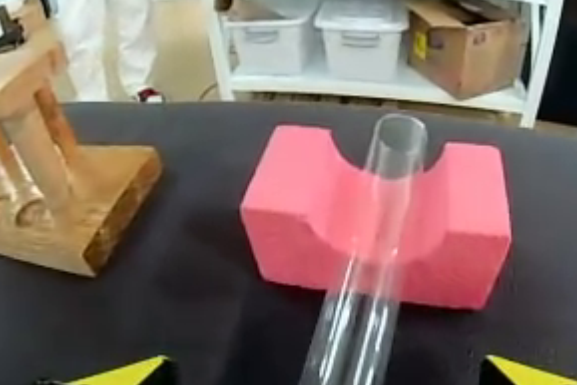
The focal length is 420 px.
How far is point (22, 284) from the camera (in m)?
0.144
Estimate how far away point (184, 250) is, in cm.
15.9
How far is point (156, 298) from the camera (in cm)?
14.3
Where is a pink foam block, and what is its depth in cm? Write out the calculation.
Pixel: (466, 232)
Edges: (242, 203), (510, 231)
Span in the image = √((510 - 242)² + (231 - 203)²) = 269 px
Physical span ≈ 7.8 cm
Depth = focal length · physical span / span in the image = 420 · 7.8 / 269 = 12.2 cm
